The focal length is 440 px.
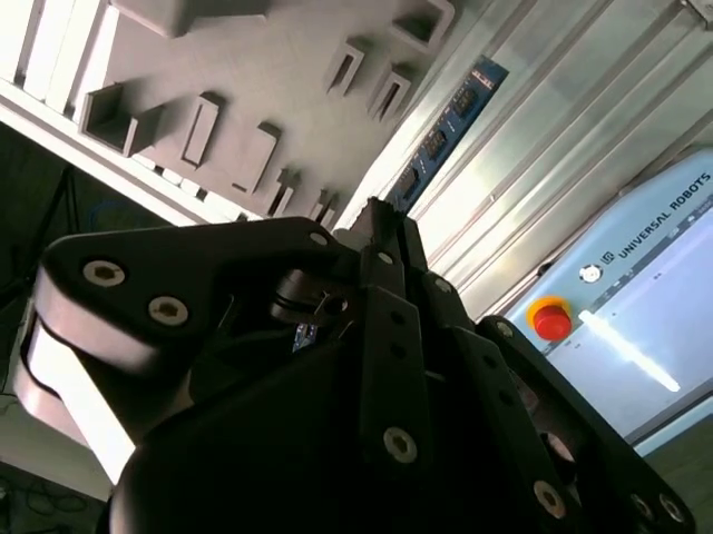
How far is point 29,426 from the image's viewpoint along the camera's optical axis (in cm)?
175.5

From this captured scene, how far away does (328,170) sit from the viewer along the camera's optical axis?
0.35 metres

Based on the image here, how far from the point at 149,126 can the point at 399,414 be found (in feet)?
1.10

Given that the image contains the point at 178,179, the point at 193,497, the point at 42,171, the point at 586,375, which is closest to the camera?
the point at 193,497

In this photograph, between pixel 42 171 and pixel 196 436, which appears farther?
pixel 42 171

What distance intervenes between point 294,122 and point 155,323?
0.955 feet

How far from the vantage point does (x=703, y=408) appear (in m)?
0.45

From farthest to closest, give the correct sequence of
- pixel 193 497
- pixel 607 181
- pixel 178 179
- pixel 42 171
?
pixel 42 171, pixel 178 179, pixel 607 181, pixel 193 497

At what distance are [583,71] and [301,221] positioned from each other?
0.934 feet

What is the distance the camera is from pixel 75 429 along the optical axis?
0.274 ft

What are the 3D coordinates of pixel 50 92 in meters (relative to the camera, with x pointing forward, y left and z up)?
(0.346, 0.241, 0.135)

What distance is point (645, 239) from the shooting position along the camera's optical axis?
33.5 cm

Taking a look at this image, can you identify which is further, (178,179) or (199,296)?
(178,179)

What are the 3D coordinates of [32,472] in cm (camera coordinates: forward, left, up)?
(185.0, 136.6, -88.7)

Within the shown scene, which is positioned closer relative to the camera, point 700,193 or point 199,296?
point 199,296

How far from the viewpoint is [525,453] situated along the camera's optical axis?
7.5cm

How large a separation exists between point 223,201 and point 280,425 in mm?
340

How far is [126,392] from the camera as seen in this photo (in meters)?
0.07

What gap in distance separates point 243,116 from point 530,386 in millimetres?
297

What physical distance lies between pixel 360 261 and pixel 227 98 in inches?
10.23

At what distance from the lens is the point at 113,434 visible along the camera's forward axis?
6.7cm

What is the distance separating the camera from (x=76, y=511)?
2.04 metres

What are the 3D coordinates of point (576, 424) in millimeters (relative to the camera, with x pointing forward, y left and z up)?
(100, -50, -37)
